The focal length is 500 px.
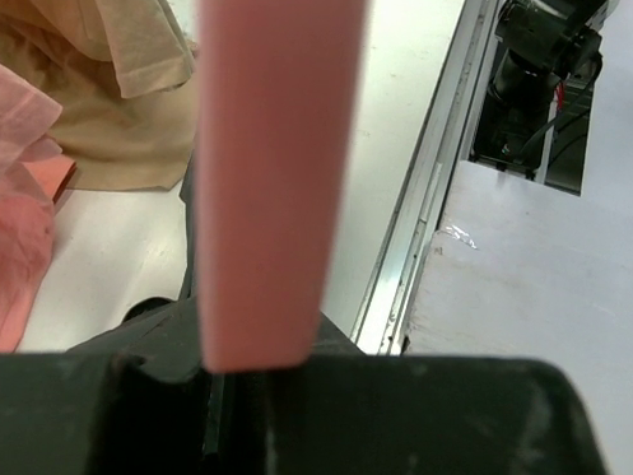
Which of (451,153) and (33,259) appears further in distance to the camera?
(451,153)

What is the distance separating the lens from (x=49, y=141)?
1.098 feet

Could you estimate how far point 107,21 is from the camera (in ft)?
1.232

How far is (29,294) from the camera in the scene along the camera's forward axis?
45.4 cm

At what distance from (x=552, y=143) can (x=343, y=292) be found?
0.943 feet

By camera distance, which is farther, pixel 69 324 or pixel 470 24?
pixel 470 24

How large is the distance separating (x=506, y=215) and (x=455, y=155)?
0.275 feet

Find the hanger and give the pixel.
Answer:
(283, 122)

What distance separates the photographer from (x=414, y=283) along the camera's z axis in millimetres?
477

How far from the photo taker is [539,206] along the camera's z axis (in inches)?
20.26

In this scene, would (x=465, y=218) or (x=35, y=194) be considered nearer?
(x=35, y=194)

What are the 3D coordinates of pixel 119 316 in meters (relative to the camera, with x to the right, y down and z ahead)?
(-0.182, 0.073, 0.453)

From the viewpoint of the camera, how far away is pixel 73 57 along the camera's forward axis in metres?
0.560

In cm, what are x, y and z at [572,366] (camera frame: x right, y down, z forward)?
(21.7, 10.9, 44.5)

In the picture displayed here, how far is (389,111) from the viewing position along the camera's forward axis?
565mm

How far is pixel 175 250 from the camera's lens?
48.4 centimetres

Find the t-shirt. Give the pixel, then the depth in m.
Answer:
(143, 140), 0.515 m

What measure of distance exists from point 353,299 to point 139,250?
0.213 meters

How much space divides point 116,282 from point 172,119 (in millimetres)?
192
